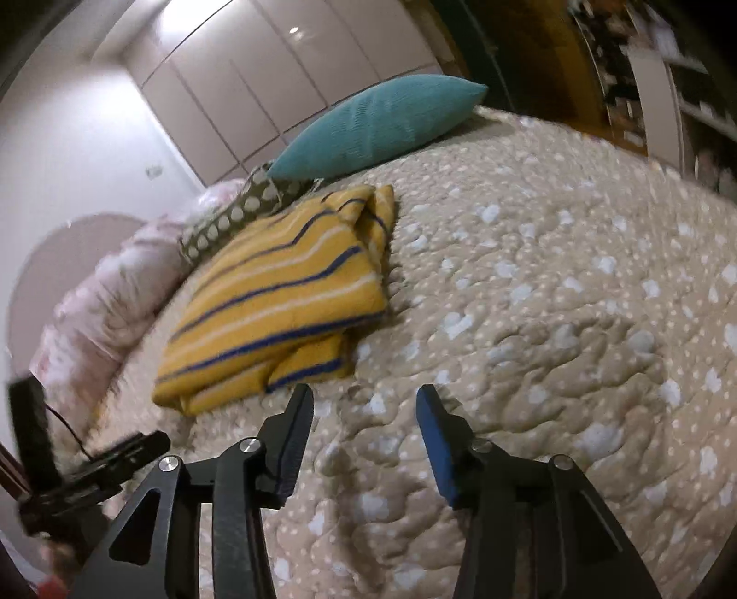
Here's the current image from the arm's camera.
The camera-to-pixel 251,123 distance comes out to 1704 millimetres.
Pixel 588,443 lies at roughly 71 millimetres from the camera.
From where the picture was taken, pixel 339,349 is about 156 millimetres away.
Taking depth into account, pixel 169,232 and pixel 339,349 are 838 millimetres apart.
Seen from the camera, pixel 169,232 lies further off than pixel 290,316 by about 535 millimetres.
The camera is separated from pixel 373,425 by 127 millimetres.
